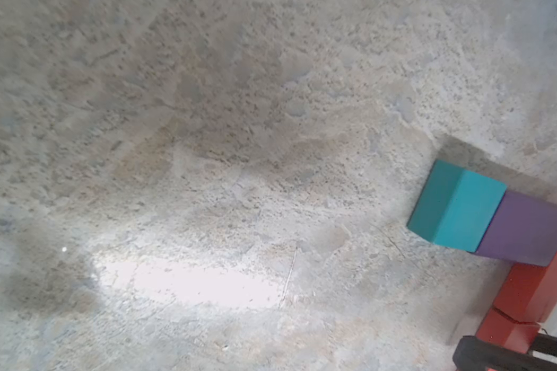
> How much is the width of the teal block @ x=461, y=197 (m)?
0.031 m.
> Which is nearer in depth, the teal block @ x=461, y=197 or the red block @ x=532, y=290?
The teal block.
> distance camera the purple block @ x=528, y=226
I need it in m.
0.160 m.
